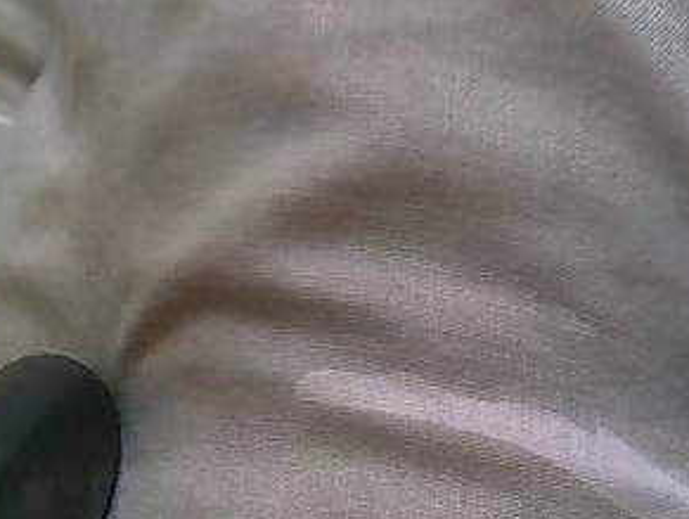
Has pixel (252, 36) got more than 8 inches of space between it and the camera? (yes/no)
No
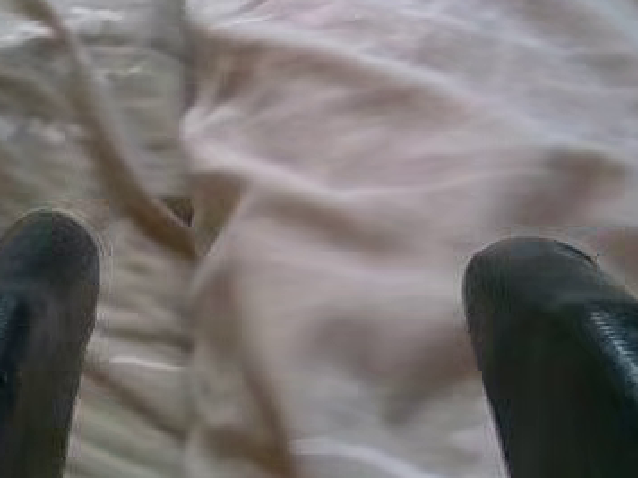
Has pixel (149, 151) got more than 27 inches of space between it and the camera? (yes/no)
No
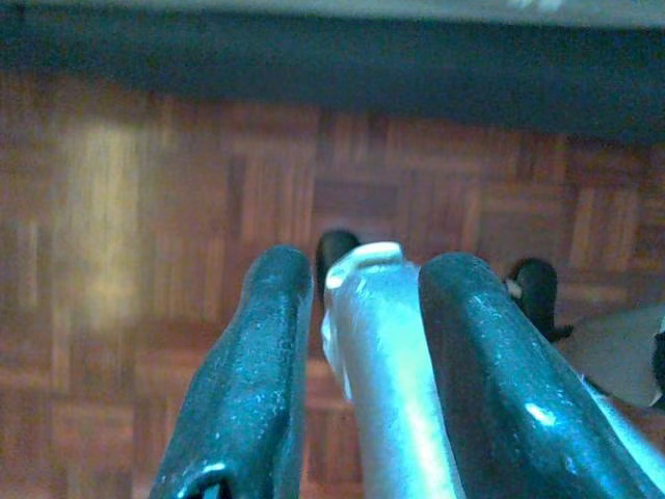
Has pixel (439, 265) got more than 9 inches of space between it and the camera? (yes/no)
No
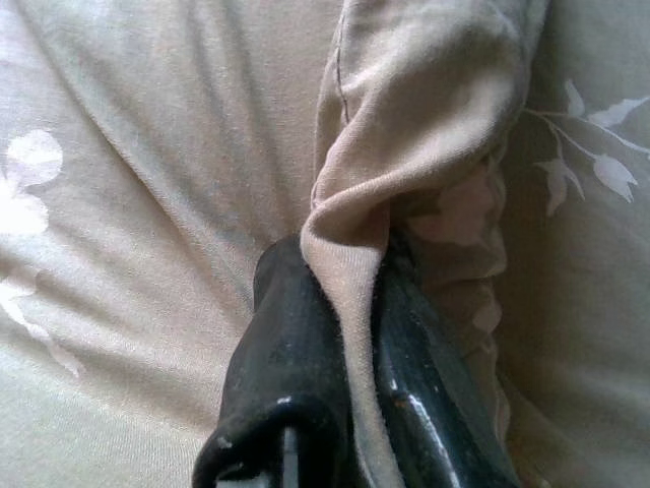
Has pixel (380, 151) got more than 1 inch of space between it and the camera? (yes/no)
Yes
